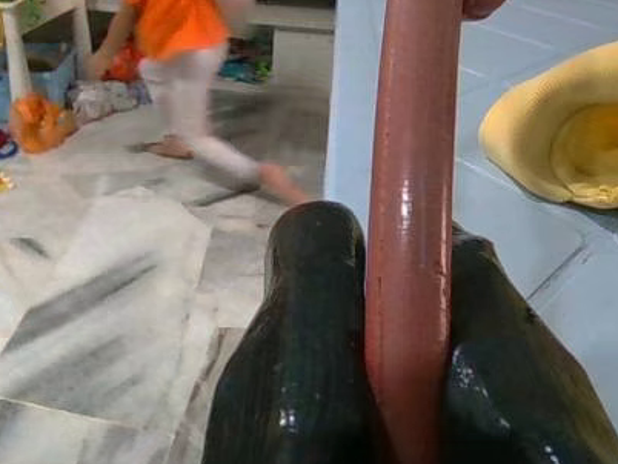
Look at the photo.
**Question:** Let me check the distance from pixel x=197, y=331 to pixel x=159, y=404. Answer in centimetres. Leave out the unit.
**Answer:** 18.8

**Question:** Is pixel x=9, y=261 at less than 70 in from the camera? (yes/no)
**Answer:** Yes.

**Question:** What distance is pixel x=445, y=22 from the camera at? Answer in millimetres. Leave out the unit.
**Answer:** 69

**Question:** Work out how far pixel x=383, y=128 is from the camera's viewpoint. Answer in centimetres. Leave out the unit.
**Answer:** 6.9

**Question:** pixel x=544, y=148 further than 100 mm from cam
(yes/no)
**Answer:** Yes.

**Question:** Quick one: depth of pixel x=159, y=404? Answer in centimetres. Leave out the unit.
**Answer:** 108.8

